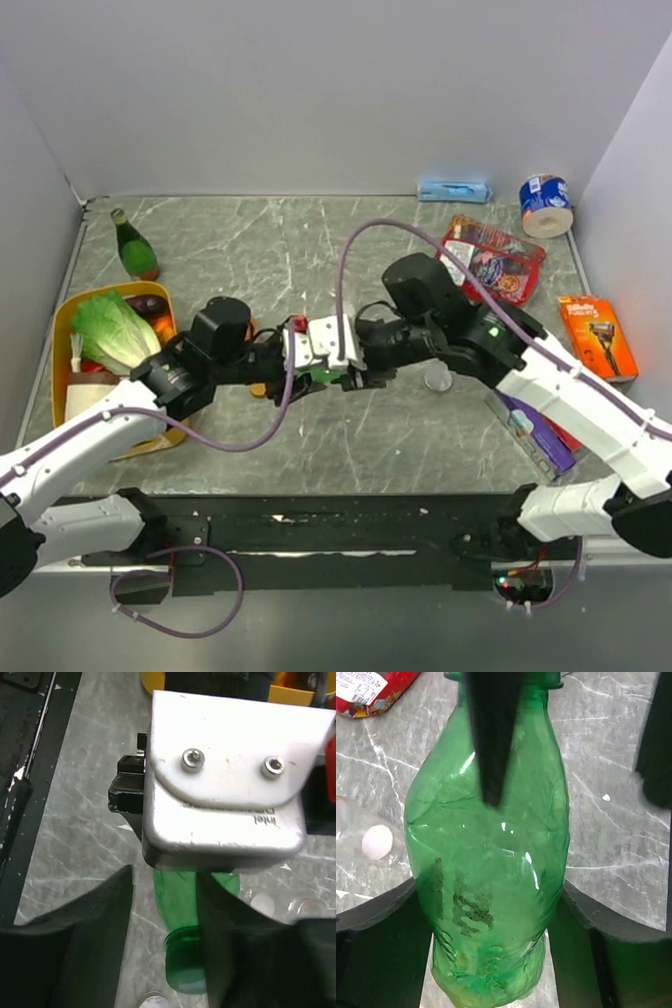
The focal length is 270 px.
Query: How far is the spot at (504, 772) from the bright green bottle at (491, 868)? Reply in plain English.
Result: The real-world distance between the spot at (504, 772) and the bright green bottle at (491, 868) is approximately 2.7 centimeters.
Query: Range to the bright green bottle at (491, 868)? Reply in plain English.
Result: The bright green bottle at (491, 868) has a depth from the camera of 7.8 centimeters.
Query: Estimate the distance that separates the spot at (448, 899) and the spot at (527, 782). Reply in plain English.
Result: The Euclidean distance from the spot at (448, 899) to the spot at (527, 782) measures 4.2 centimeters.
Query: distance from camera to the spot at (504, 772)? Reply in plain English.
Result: From where the picture was taken, the spot at (504, 772) is about 7.3 centimeters away.
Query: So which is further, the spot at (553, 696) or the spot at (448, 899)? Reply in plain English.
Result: Looking at the spot at (553, 696) and the spot at (448, 899), the one further back is the spot at (553, 696).
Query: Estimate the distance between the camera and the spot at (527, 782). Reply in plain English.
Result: Relative to the camera, the spot at (527, 782) sits at a depth of 7.5 centimeters.
